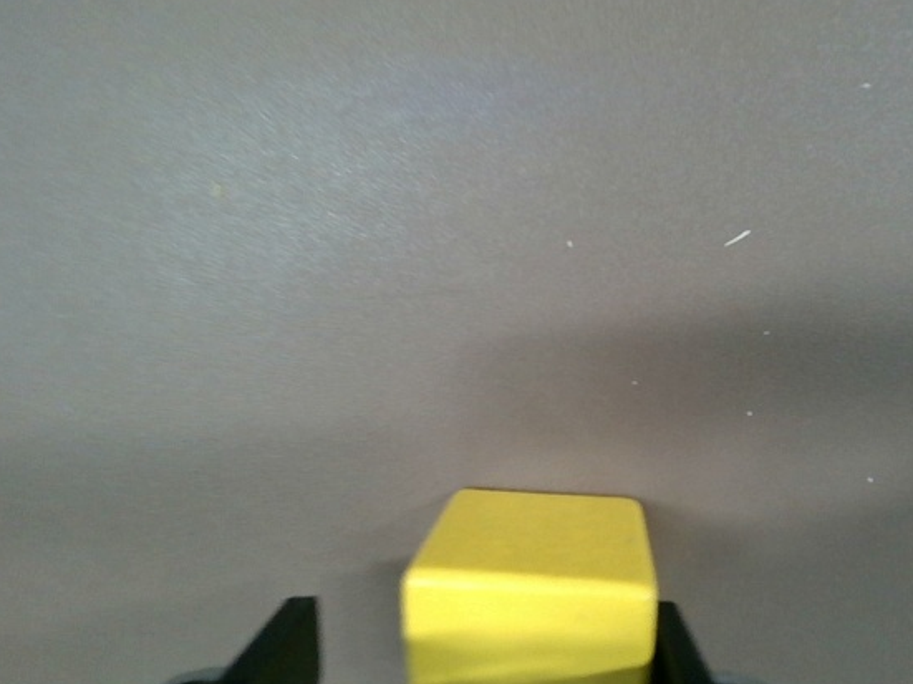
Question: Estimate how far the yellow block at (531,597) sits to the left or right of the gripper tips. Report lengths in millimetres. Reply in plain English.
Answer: The side-to-side move that centers the gripper on the yellow block at (531,597) is 11 mm right.

